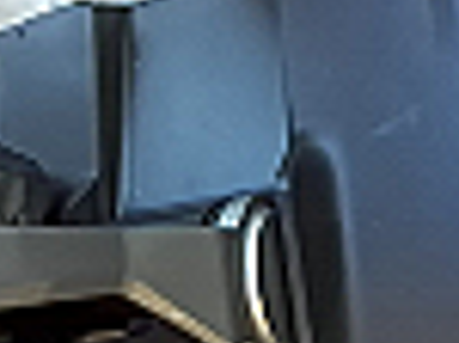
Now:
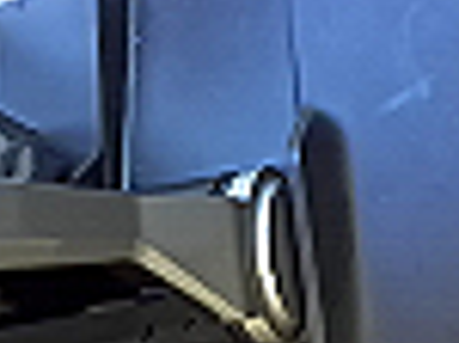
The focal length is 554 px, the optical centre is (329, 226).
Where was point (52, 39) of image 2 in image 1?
[53, 65]
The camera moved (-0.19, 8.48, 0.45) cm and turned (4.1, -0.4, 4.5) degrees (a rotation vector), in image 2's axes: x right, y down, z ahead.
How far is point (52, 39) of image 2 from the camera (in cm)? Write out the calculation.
In image 1: (53, 65)
Lens distortion: small
Corrected for the turn = (53, 65) rotated by (-4.1, 0.4, -4.5) degrees = (52, 129)
Shift in y = 129 − 39 = 90 px
Pixels from centre = 129 − 226 = -97 px
Depth = (focal length × move down − pixels from centre × move ahead) / shift = (554 × 8.48 − (-97) × 0.45) / 90 = (4697.92 − (-43.65)) / 90 = 4741.57 / 90 = 52.7 cm
